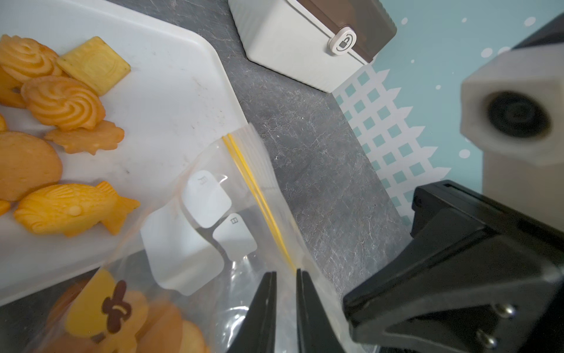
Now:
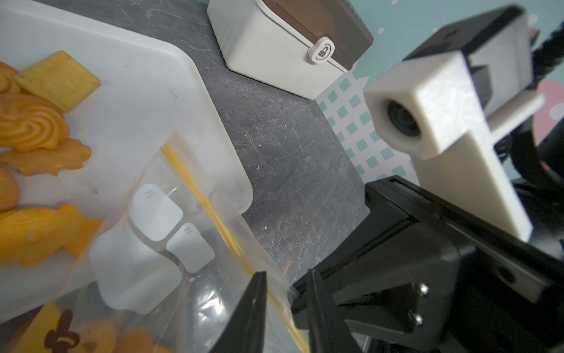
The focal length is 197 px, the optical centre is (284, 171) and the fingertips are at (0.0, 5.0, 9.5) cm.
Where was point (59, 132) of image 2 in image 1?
[96, 114]
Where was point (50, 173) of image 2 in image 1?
[89, 152]
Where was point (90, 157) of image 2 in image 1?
[123, 139]
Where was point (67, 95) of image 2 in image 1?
[102, 79]
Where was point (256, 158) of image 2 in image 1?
[274, 149]
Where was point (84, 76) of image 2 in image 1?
[116, 62]
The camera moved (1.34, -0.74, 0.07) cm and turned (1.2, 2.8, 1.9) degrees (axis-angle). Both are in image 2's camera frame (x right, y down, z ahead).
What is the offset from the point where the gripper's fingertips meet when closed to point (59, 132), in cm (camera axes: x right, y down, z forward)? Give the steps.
In image 1: (96, 114)
Lens distortion: small
Corrected for the turn = (96, 114) rotated by (-1.2, -2.8, -1.9) degrees = (76, 122)
Shift in x = 76 - 59 = 17 px
Pixels from centre = 76 - 284 = -208 px
Depth = (focal length * move right - pixels from centre * move ahead) / shift = (197 * 1.34 - (-208) * 0.07) / 17 = (263.98 - (-14.56)) / 17 = 278.54 / 17 = 16.4 cm
Right of the camera ~ -18.8 cm
Down from the camera ~ -3.0 cm
Offset = (right, down, depth) - fingertips = (-18.8, -3.0, 16.4) - (0.0, 5.0, 9.5) = (-18.8, -8.0, 6.9) cm
Between the fingers? no
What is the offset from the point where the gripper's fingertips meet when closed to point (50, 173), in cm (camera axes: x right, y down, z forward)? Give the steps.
In image 1: (89, 152)
Lens distortion: small
Corrected for the turn = (89, 152) rotated by (-1.2, -2.8, -1.9) degrees = (69, 162)
Shift in x = 69 - 50 = 19 px
Pixels from centre = 69 - 284 = -215 px
Depth = (focal length * move right - pixels from centre * move ahead) / shift = (197 * 1.34 - (-215) * 0.07) / 19 = (263.98 - (-15.05)) / 19 = 279.03 / 19 = 14.7 cm
Right of the camera = (x - centre x) * depth / focal length = (50 - 284) * 14.7 / 197 = -17.5 cm
Down from the camera = (y - centre y) * depth / focal length = (173 - 171) * 14.7 / 197 = 0.1 cm
Offset = (right, down, depth) - fingertips = (-17.5, 0.1, 14.7) - (0.0, 5.0, 9.5) = (-17.5, -4.9, 5.2) cm
Between the fingers? no
